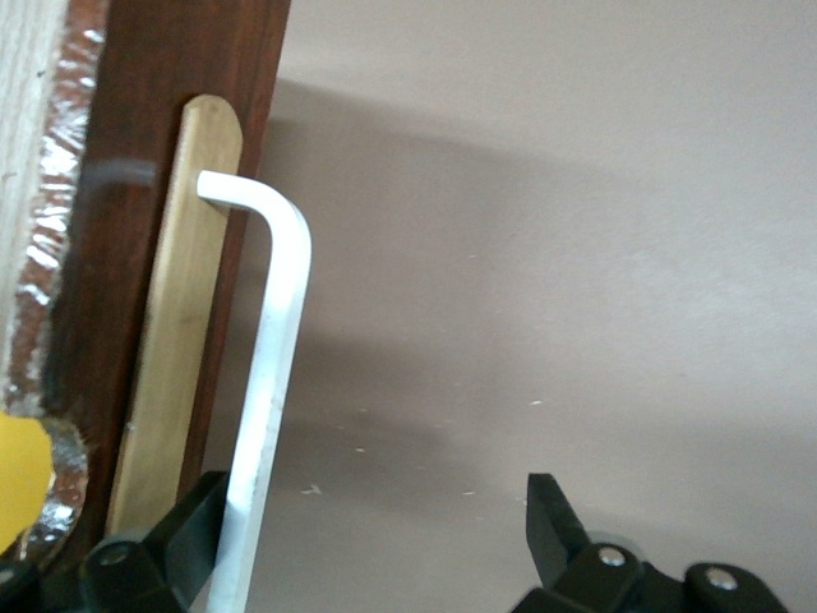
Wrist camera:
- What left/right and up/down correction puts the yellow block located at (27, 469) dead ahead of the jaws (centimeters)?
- 10.9 centimetres left and 1.4 centimetres up, roughly.
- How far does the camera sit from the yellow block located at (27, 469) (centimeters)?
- 15.2 centimetres or so.
